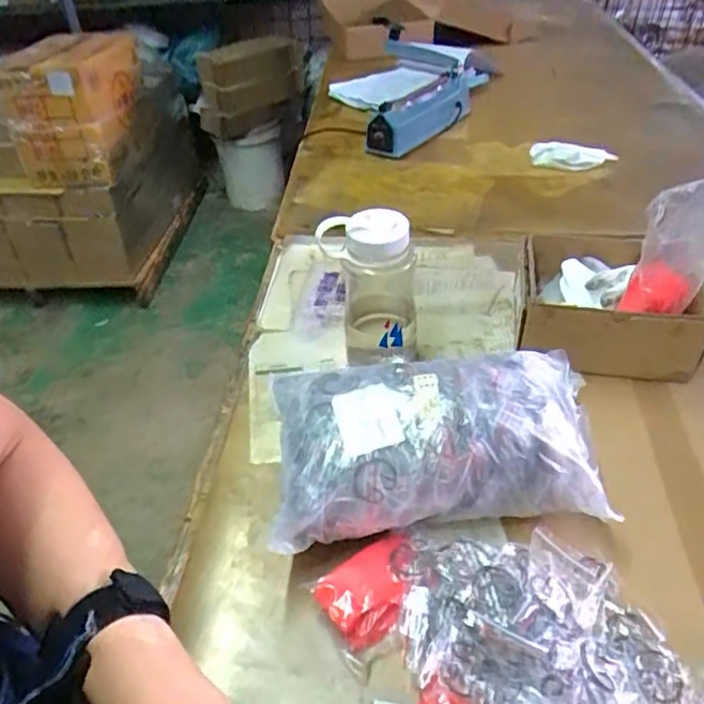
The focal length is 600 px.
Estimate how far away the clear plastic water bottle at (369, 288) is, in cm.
67.5
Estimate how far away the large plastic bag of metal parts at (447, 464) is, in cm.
56.9
